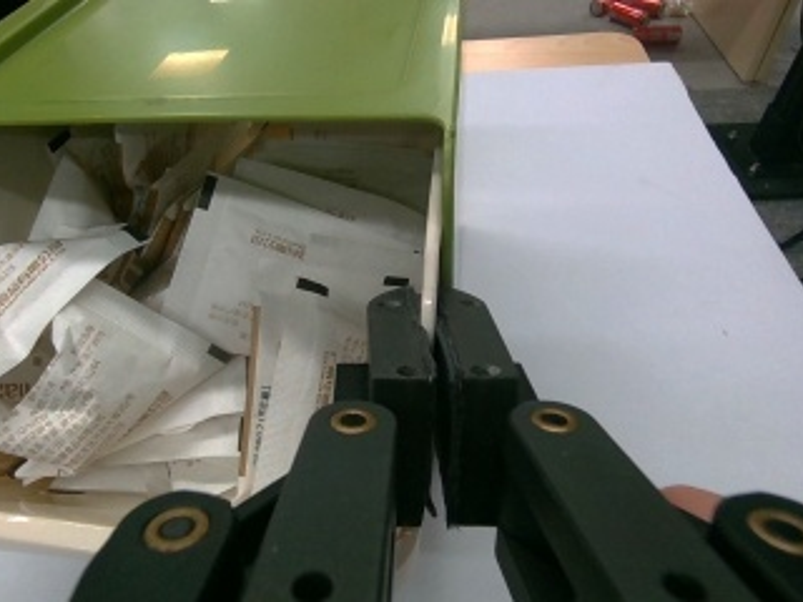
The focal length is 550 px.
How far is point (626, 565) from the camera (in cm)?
4.8
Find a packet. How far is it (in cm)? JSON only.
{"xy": [134, 359], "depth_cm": 13.5}
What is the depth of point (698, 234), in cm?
25.3
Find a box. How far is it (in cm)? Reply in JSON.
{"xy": [332, 68], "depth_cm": 10.6}
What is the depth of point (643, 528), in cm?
5.2
